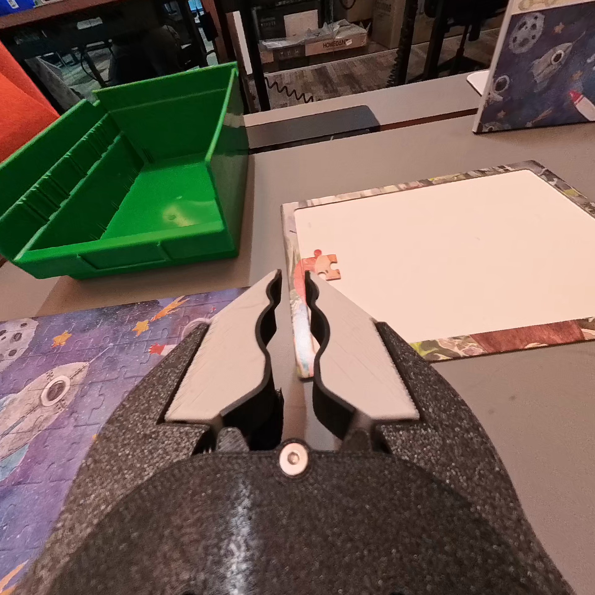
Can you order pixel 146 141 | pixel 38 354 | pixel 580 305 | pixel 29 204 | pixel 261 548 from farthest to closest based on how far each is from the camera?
pixel 146 141
pixel 29 204
pixel 38 354
pixel 580 305
pixel 261 548

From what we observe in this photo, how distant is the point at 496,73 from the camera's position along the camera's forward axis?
0.984ft

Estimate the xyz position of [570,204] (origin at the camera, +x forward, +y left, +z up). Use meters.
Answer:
(0.243, -0.267, 0.090)

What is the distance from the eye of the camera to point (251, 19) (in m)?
1.028

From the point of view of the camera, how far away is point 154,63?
64.97 inches

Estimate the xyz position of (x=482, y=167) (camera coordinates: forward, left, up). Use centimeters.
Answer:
(29.8, -22.1, 15.5)

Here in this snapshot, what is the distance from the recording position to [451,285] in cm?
20.9

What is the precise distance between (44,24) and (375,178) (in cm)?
190.3

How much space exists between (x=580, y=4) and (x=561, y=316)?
0.344m

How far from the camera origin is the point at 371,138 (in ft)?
1.238

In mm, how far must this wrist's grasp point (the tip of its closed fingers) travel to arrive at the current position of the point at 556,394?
176

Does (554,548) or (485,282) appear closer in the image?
(554,548)

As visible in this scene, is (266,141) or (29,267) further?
(266,141)

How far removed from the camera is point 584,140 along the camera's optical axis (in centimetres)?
30.2

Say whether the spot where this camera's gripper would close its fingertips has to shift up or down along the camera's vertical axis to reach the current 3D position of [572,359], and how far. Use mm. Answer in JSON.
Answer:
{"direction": "down", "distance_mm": 55}

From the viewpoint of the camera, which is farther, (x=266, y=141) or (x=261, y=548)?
(x=266, y=141)

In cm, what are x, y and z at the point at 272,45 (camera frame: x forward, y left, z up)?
(287.2, 29.1, 289.7)

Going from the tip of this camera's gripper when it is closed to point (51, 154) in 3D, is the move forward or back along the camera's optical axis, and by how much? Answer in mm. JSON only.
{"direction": "forward", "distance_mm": 124}

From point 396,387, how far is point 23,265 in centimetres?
32.3

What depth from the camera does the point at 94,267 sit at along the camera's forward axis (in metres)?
0.235

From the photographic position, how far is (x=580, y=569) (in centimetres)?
11.3

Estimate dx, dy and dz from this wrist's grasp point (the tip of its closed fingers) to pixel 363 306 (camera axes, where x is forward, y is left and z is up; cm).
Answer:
(5.7, -5.5, -2.2)

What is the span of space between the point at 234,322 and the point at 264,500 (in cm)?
5.9

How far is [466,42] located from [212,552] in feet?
12.851

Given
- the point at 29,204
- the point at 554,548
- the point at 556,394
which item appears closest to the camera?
the point at 554,548

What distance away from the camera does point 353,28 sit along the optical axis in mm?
2910

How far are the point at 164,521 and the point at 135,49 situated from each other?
2491 mm
